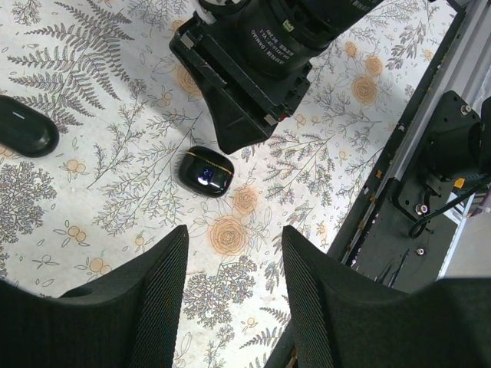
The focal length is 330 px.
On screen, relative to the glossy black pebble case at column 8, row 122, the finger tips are lower.
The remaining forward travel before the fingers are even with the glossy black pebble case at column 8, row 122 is 5.3 in.
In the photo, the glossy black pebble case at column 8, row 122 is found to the left of the gripper.
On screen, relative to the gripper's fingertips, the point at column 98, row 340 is lower.
